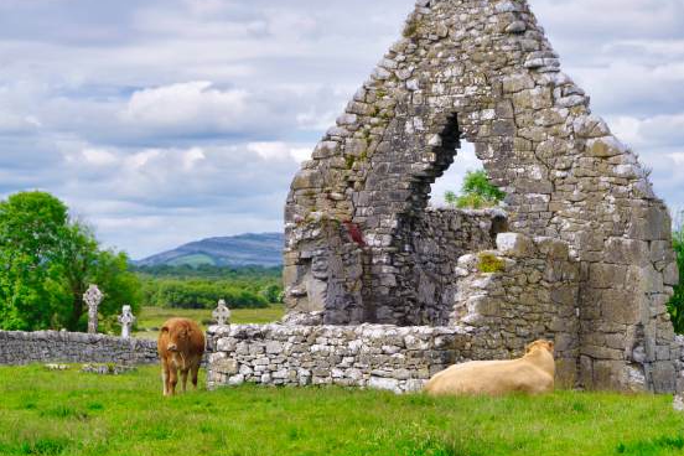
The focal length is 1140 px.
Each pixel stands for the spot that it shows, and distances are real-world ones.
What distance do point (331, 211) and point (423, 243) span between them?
91.9 inches

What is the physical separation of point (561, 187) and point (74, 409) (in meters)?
9.60

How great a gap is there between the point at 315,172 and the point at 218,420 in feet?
32.3

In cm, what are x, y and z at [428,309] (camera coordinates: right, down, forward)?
(185, 174, 2448)

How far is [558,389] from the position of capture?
696 inches

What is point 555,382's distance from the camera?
758 inches

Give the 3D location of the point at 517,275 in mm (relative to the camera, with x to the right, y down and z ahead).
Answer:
(2916, 793, 18935)

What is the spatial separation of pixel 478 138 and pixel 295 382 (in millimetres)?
6251

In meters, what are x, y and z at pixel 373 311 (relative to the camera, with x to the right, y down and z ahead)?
(0.65, 1.73, 23.55)

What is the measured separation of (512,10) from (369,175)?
4.35m

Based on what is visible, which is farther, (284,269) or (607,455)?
(284,269)

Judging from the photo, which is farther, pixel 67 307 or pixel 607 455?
pixel 67 307

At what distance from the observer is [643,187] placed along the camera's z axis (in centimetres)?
1989

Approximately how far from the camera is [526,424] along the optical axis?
13.1 meters

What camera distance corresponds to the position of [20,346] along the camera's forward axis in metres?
36.7

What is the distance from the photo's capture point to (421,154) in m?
22.7

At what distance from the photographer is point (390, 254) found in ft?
76.6

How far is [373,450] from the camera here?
39.7ft

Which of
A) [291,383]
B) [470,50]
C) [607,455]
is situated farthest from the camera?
[470,50]

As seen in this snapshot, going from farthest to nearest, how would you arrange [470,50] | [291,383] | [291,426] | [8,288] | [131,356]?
[8,288] → [131,356] → [470,50] → [291,383] → [291,426]

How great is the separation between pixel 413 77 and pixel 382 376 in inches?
297

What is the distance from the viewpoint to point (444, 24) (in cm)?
2278

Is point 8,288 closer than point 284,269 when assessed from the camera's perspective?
No
